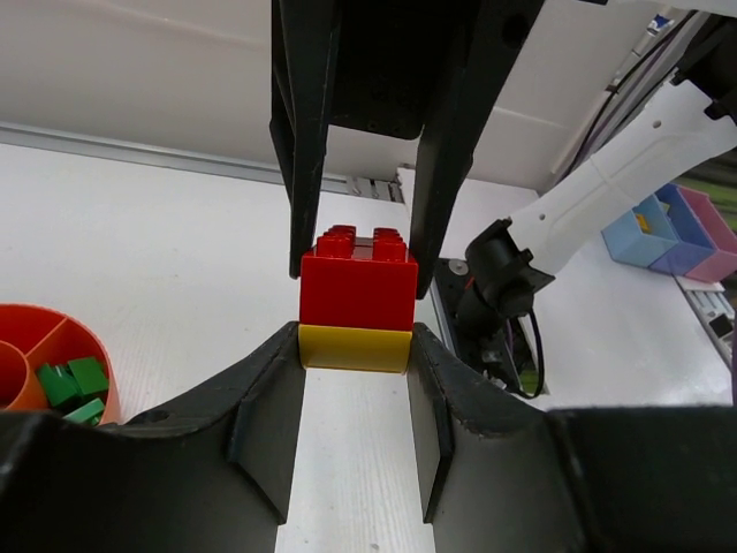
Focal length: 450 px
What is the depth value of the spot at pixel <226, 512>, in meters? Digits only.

0.068

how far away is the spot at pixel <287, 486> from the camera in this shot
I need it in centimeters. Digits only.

11.2

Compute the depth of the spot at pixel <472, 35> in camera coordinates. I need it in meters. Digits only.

0.125

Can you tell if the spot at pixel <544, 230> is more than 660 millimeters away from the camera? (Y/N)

N.

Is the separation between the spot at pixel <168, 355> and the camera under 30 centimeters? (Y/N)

N.

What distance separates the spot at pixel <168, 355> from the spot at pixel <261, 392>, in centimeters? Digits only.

39.0

